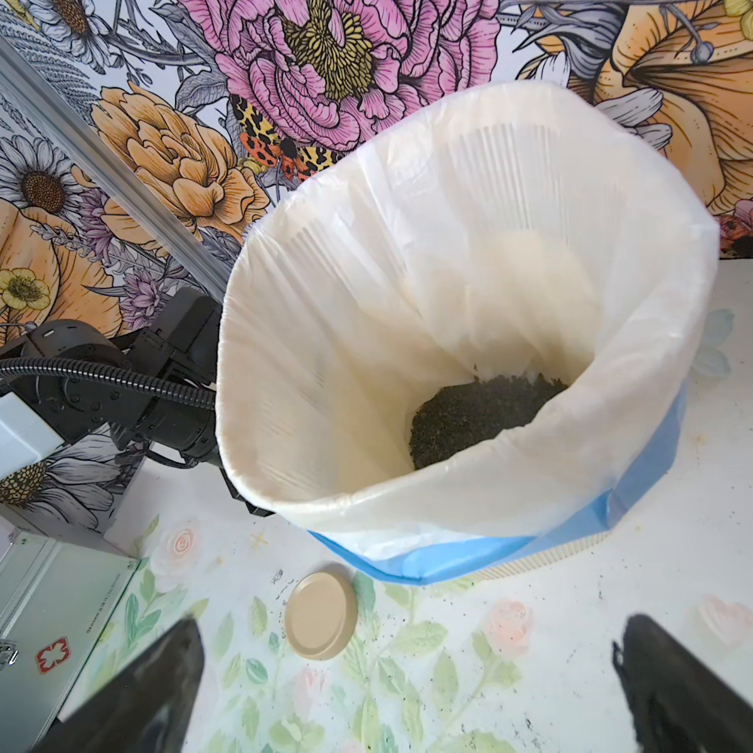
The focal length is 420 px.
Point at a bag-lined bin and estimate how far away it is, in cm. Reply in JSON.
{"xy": [314, 365], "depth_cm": 33.7}
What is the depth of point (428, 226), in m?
0.331
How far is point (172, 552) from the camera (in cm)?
58.8
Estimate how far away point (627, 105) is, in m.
0.400
